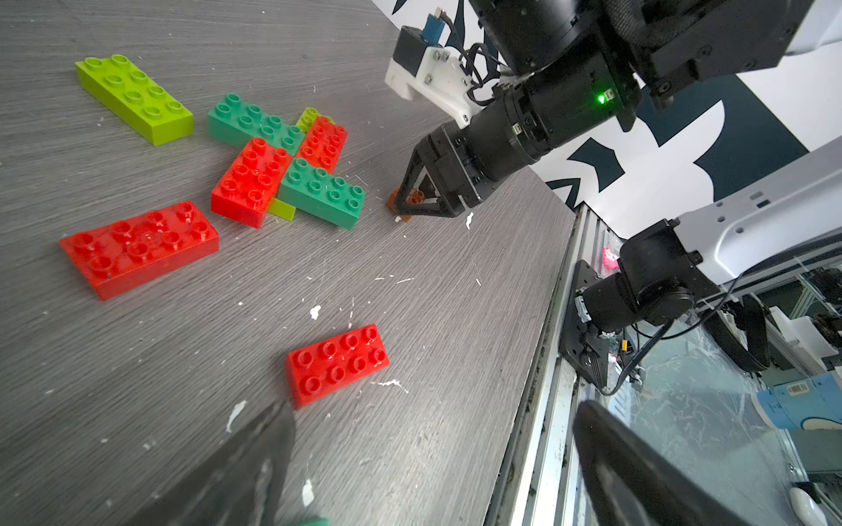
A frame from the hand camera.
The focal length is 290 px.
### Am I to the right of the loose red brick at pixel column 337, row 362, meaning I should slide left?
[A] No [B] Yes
[B] Yes

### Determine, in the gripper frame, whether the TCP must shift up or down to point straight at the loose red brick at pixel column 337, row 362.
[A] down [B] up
[A] down

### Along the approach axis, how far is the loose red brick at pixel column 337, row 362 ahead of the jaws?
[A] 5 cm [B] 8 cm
[B] 8 cm

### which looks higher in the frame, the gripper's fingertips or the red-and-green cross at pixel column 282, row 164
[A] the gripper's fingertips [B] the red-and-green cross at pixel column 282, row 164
[B] the red-and-green cross at pixel column 282, row 164

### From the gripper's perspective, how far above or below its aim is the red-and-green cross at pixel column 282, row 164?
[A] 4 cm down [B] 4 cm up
[B] 4 cm up

